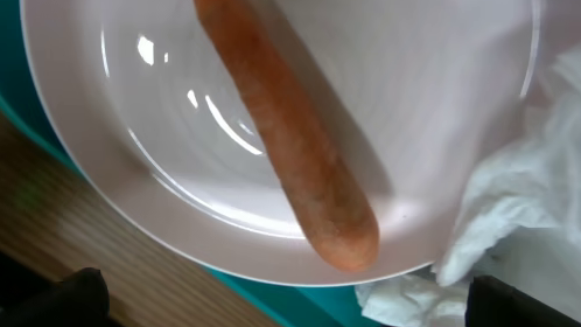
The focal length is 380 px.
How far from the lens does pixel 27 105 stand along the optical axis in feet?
0.485

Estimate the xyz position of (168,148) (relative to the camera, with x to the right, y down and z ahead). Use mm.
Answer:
(-53, -6, 164)

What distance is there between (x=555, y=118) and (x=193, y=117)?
0.130m

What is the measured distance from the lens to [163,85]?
14.9 cm

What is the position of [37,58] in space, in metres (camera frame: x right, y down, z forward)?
(-0.087, -0.036, 0.129)

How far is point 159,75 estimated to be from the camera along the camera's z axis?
146 mm

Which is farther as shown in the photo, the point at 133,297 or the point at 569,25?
the point at 133,297

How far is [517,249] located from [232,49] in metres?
0.135

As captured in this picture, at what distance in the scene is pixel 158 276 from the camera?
221 mm

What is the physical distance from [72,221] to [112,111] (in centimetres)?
8.6

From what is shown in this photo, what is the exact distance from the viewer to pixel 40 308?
0.233 ft

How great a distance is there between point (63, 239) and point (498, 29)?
0.232 m

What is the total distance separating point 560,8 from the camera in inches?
4.59

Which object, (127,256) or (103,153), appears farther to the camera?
(127,256)

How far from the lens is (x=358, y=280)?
0.178 m

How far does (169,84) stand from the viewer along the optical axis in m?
0.148

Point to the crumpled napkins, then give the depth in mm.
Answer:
(567, 167), 117 mm
